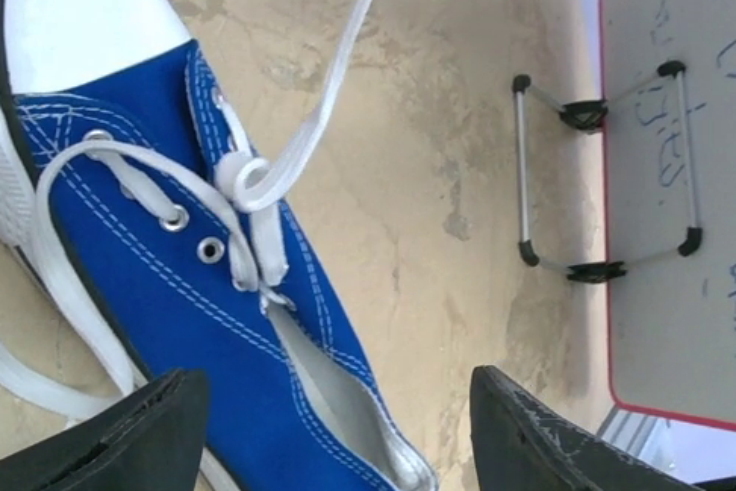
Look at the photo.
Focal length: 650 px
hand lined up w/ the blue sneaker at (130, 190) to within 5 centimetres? No.
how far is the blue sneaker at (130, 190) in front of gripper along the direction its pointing 7.9 centimetres.
